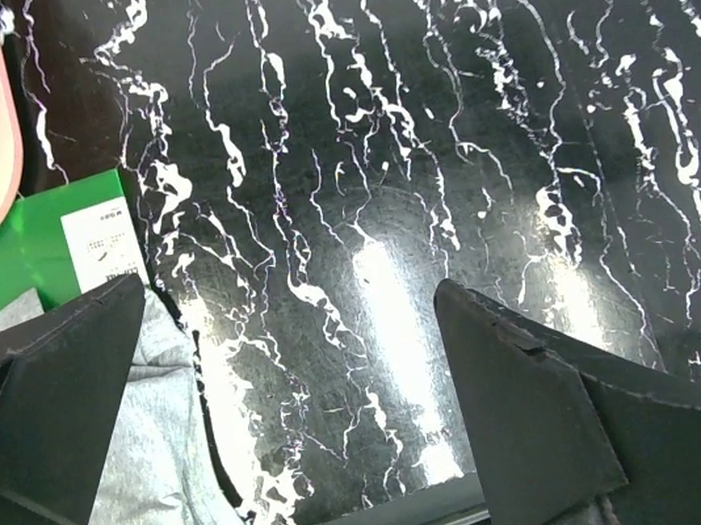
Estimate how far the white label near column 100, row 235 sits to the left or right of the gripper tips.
14.9 cm left.
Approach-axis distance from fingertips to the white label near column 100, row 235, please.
The white label near column 100, row 235: 16.2 cm.
